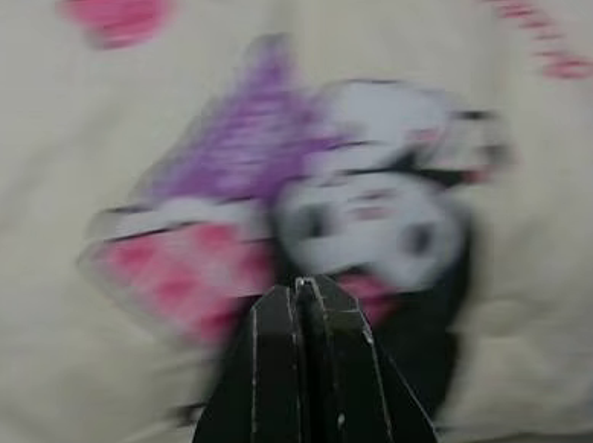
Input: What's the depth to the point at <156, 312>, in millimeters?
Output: 289 mm or so.
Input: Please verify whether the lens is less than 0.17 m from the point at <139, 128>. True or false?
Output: False
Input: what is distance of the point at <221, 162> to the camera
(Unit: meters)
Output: I'd estimate 0.302 m.
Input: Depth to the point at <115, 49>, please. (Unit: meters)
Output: I'd say 0.332 m.
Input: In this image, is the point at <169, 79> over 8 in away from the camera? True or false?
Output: True
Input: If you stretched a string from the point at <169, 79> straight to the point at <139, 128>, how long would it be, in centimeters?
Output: It comes to 3.3 cm.
